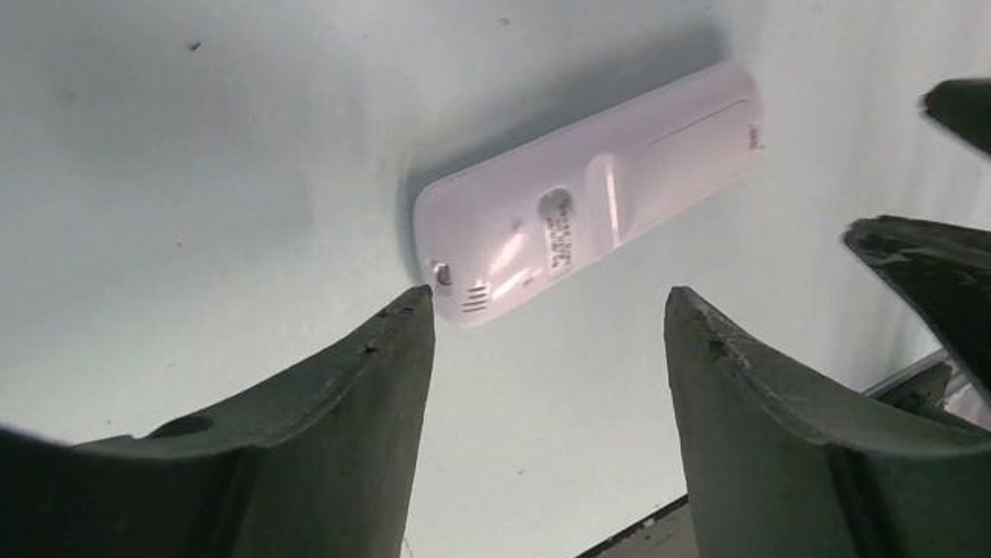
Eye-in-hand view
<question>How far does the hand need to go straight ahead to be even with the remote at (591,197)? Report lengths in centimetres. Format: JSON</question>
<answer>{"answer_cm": 4.9}</answer>
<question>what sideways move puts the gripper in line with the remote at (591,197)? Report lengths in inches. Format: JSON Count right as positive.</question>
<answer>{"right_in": 0.5}</answer>
